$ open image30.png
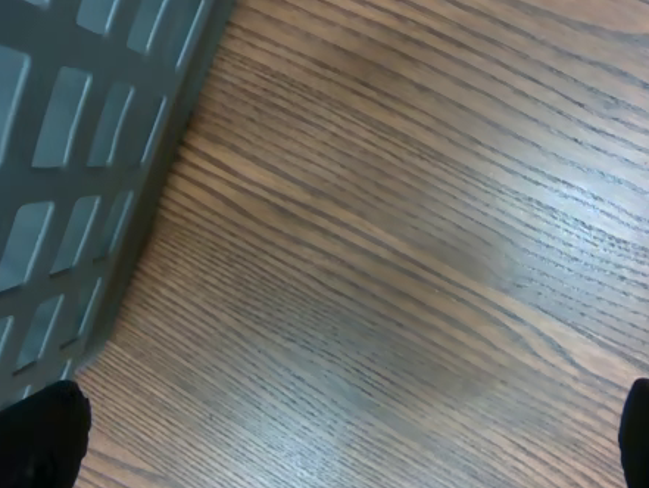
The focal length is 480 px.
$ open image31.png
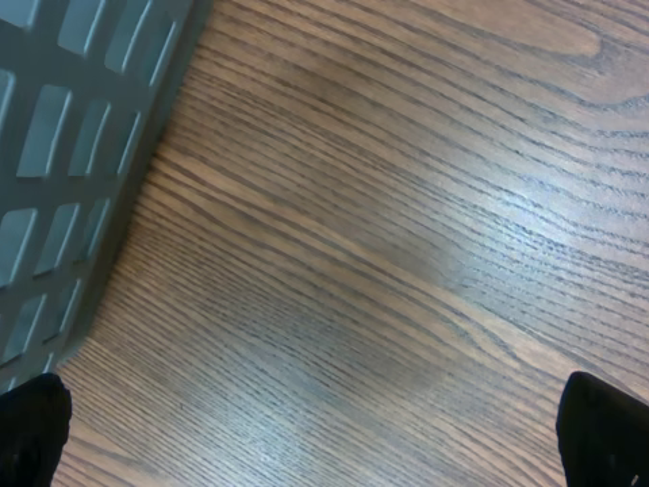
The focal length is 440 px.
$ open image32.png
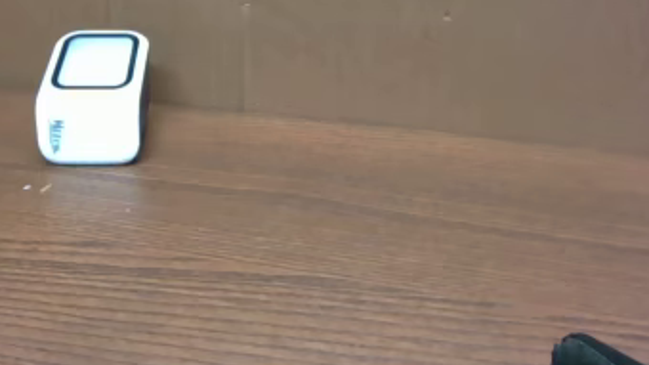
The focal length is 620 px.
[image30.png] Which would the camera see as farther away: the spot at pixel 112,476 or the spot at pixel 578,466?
The spot at pixel 112,476

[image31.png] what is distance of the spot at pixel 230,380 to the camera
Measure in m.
0.226 metres

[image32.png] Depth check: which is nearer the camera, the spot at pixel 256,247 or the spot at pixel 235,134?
The spot at pixel 256,247

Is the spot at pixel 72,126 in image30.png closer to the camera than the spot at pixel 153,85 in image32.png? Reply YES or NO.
YES

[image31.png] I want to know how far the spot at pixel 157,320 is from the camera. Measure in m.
0.228 metres

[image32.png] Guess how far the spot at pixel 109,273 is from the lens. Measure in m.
0.404 metres

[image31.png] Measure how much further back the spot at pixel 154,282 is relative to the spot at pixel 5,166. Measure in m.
0.100 metres

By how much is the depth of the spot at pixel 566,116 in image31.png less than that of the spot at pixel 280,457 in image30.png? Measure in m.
0.036 metres

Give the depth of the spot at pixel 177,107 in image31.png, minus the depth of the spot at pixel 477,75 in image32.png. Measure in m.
-0.381 metres

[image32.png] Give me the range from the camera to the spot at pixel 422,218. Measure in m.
0.493 metres

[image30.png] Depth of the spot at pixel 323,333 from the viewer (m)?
0.219 metres

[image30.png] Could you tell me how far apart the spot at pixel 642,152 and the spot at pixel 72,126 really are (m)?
0.201 metres

